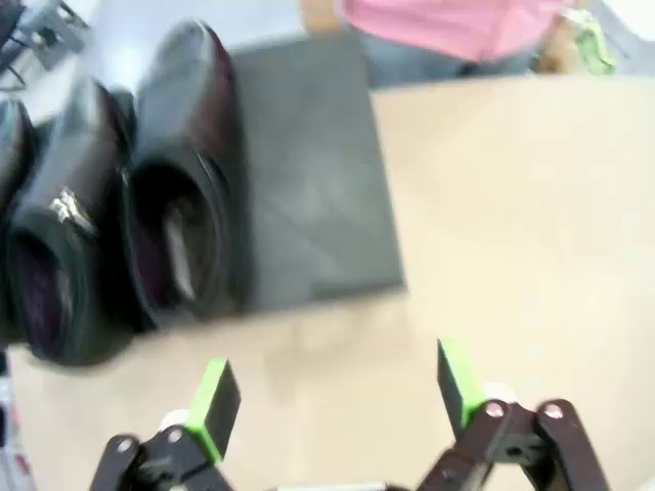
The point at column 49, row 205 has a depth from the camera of 0.210 meters.
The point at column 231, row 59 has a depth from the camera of 0.295 meters.
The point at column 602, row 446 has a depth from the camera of 0.300 meters.
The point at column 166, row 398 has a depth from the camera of 0.339 meters.
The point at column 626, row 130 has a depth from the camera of 0.385 meters.
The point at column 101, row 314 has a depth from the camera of 0.231 meters.
